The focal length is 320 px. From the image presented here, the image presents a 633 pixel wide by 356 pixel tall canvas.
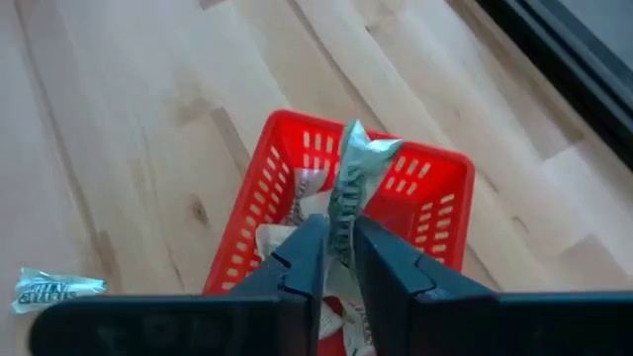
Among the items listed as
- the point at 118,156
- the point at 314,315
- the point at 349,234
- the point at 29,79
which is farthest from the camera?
the point at 29,79

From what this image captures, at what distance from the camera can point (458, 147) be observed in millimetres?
230

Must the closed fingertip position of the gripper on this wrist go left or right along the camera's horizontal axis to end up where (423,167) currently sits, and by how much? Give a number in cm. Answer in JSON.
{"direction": "right", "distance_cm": 5.1}

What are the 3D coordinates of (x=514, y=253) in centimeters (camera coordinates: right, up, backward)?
(12.9, -5.0, -20.7)

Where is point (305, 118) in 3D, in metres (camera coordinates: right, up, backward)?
(-0.005, 0.032, -0.176)

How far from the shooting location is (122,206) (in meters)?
0.22

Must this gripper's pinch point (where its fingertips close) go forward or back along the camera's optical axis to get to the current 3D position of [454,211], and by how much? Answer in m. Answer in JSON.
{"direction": "forward", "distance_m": 0.056}

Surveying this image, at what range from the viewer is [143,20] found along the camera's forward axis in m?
0.27

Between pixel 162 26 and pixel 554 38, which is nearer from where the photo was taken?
pixel 554 38

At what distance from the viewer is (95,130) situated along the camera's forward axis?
0.24 m

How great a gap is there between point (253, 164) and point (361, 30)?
164 mm

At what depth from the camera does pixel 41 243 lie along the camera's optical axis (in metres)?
0.21

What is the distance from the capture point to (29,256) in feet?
0.69

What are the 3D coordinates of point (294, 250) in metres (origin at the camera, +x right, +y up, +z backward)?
(-0.005, -0.018, -0.077)

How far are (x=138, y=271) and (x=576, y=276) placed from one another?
0.28 m

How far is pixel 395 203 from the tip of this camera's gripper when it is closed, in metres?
0.12

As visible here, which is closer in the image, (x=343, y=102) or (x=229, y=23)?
(x=343, y=102)

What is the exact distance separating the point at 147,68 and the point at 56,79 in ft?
0.24

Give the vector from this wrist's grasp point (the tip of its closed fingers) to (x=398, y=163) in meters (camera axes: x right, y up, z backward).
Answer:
(0.037, 0.026, -0.076)

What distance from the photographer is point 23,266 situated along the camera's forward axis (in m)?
0.21

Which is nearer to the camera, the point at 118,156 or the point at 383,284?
the point at 383,284

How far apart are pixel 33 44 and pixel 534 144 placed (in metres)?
0.41

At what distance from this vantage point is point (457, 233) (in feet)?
0.51

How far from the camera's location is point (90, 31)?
270 mm

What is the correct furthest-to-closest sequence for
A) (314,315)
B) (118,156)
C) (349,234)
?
1. (118,156)
2. (349,234)
3. (314,315)

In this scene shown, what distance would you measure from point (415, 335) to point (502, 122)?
0.732 feet

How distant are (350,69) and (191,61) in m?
0.13
